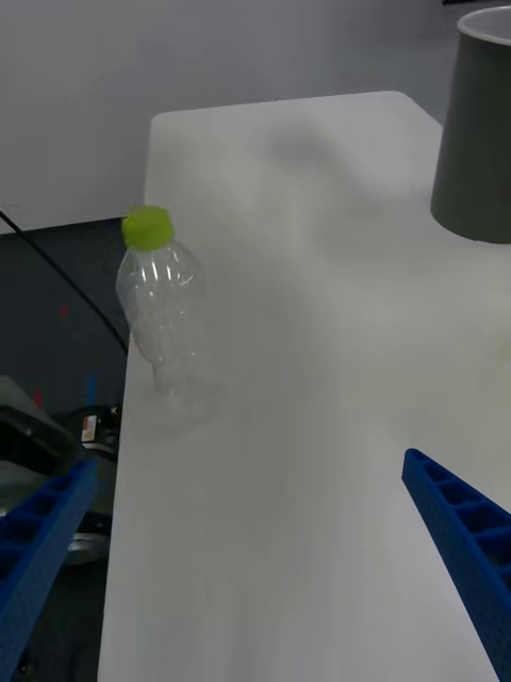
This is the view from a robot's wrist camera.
Of the lime-green screw cap at (143,228) and the bottle, the narrower object in reality is the lime-green screw cap.
For horizontal centring in the image, the lime-green screw cap at (143,228) has to move to the right.
